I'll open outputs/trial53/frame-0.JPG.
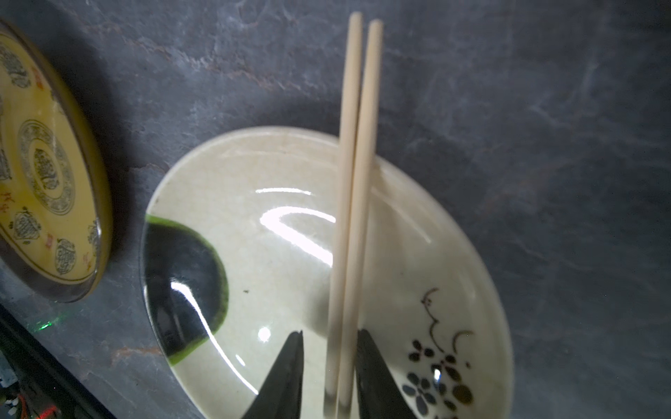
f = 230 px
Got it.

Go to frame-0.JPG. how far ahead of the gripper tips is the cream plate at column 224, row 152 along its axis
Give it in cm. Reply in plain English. About 1.8 cm, forward only.
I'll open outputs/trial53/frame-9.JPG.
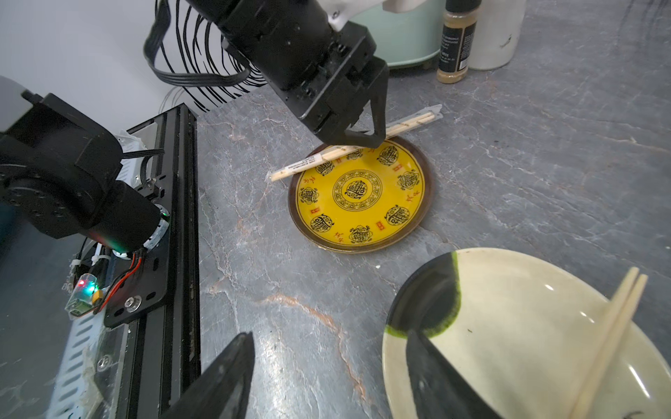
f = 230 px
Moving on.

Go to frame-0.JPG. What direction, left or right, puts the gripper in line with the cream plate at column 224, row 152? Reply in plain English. The answer is left.
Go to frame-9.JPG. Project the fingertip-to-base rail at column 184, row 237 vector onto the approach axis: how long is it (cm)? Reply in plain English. I'd say 17.5 cm.
